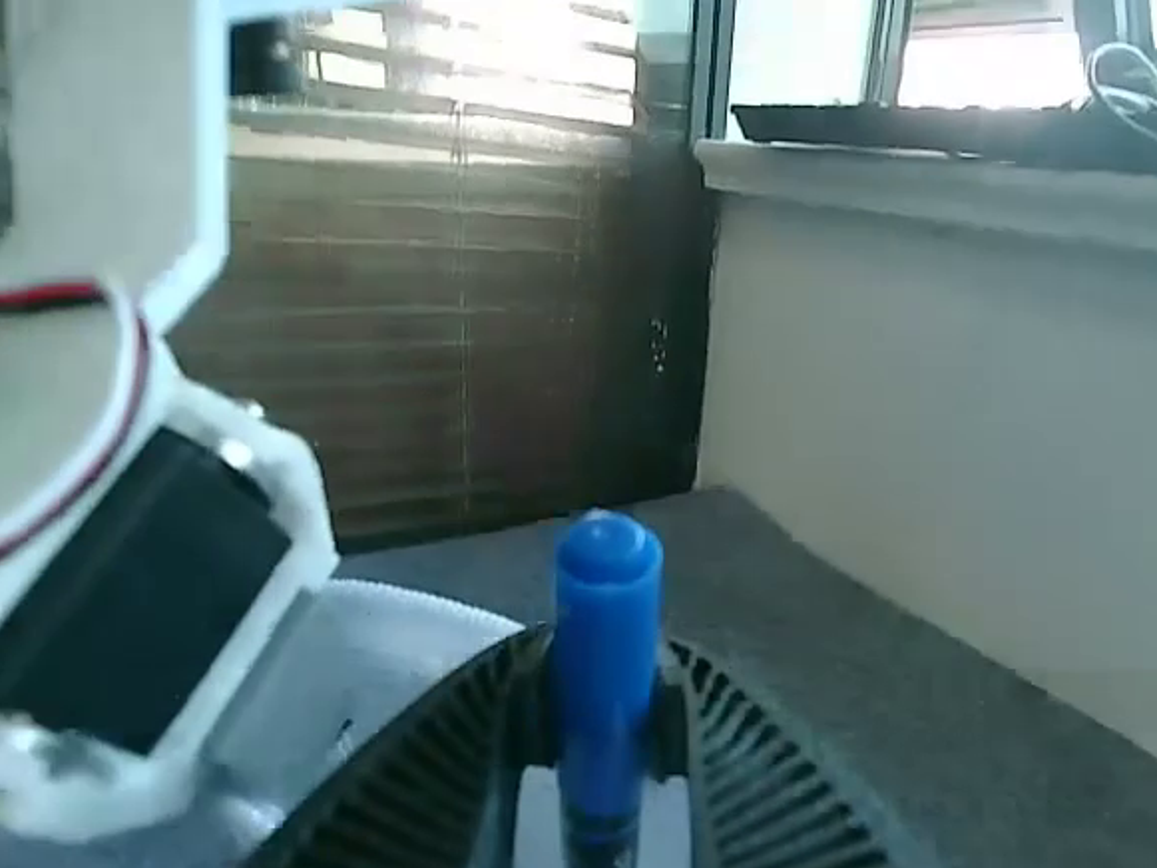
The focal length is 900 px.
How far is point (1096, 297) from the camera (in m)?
0.420
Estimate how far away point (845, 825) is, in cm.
9.0
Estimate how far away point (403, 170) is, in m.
0.528
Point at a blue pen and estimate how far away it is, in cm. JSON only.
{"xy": [608, 568], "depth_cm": 10.4}
